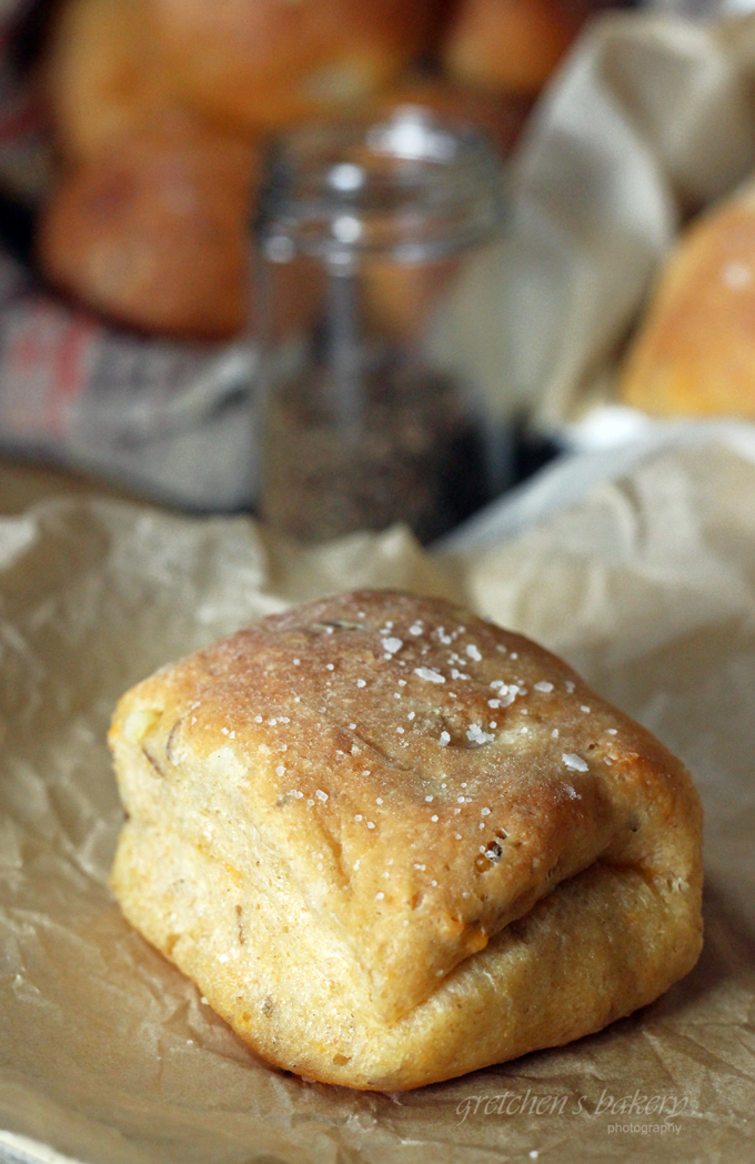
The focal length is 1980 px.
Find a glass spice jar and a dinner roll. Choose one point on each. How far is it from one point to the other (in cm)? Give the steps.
Glass spice jar: pixel (368, 323), depth ≈ 45.0 cm
Dinner roll: pixel (404, 843), depth ≈ 25.7 cm
Offset in the image plane ≈ 9.3 cm
Depth offset = 45.0 - 25.7 = 19.3 cm
Total distance = √(offset in the image plane² + depth offset²) = √(9.3² + 19.3²) = 21.4 cm
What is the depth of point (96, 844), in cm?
30.8
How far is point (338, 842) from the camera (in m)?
0.26
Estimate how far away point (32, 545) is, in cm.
34.8
